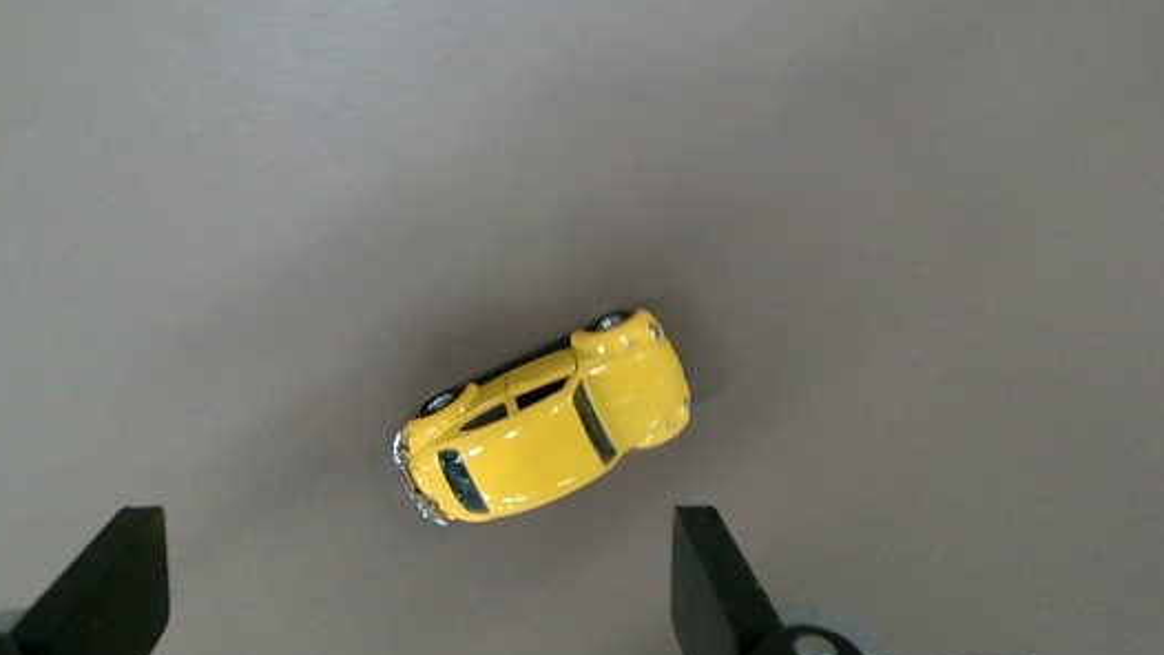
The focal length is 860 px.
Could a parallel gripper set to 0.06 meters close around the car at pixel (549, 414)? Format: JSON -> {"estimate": true}
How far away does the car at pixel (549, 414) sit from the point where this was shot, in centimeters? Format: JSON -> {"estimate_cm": 28.8}
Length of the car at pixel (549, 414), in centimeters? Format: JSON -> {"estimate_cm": 10.9}
